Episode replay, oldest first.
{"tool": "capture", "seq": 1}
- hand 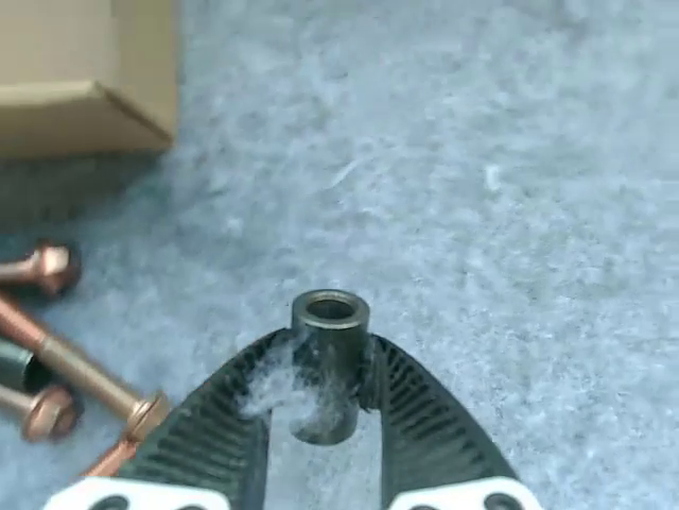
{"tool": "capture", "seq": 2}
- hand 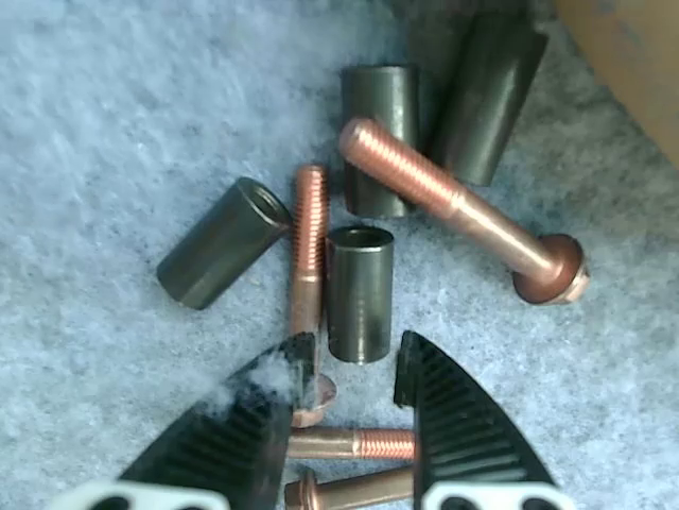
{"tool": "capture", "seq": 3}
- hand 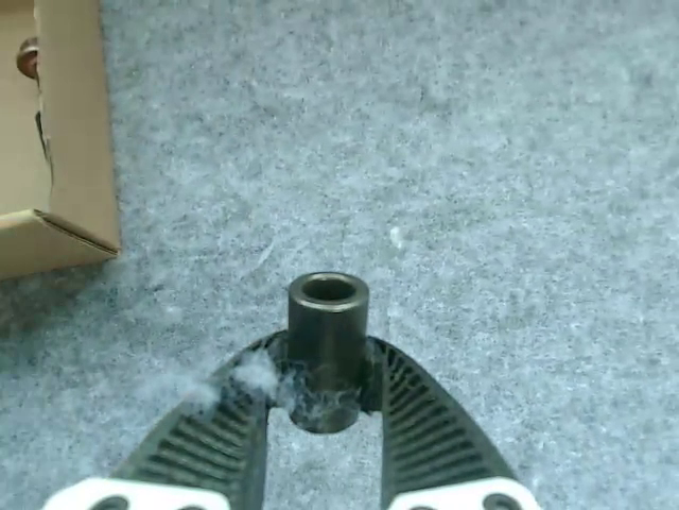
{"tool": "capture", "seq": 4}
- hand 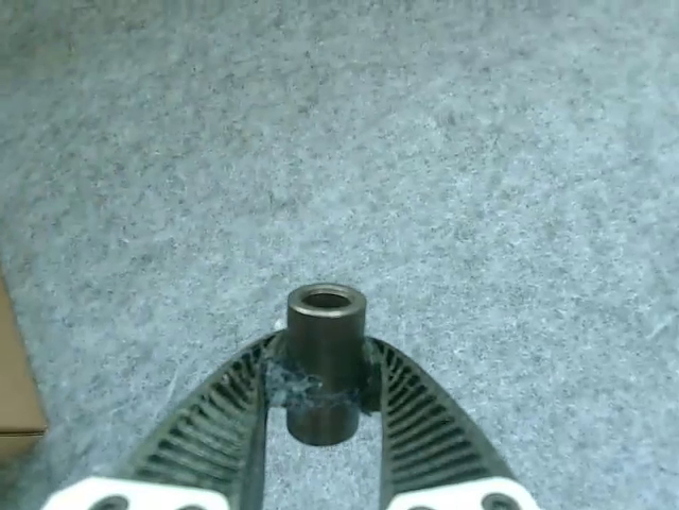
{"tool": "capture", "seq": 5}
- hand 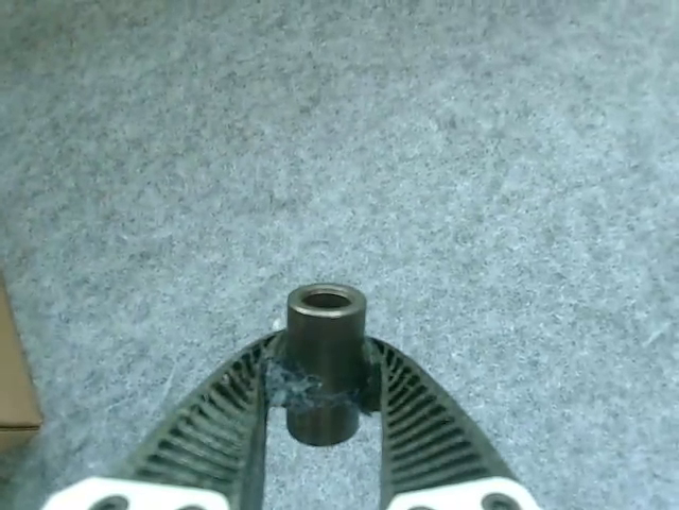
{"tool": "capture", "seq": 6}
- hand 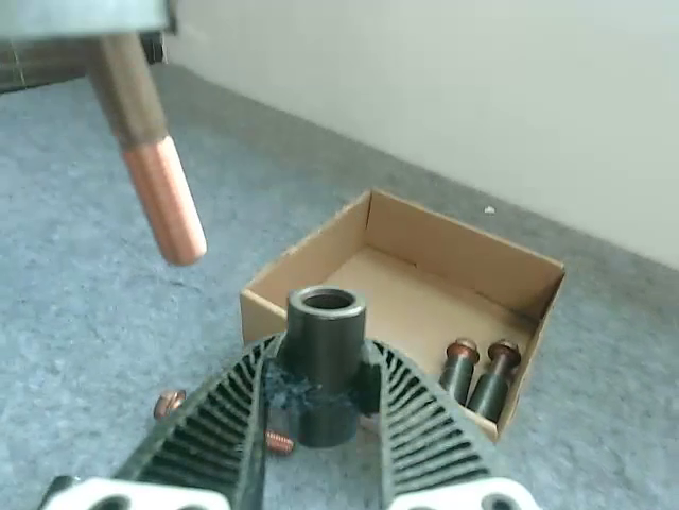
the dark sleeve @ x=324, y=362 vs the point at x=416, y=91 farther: The point at x=416, y=91
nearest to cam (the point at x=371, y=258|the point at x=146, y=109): The point at x=146, y=109
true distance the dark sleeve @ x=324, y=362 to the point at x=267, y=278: 0.189 m
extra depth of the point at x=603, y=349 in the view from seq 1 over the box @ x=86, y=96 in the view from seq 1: 0.047 m
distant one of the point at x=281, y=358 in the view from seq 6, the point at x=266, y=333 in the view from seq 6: The point at x=266, y=333 in the view from seq 6
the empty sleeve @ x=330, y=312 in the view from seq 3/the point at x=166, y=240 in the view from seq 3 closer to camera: The empty sleeve @ x=330, y=312 in the view from seq 3
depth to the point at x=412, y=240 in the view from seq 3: 0.197 m
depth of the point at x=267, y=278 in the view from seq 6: 0.291 m
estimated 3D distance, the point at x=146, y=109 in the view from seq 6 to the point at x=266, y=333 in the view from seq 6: 0.202 m
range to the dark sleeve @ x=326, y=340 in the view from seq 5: 0.106 m
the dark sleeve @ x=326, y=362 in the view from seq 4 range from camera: 0.107 m
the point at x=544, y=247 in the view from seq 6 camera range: 0.431 m
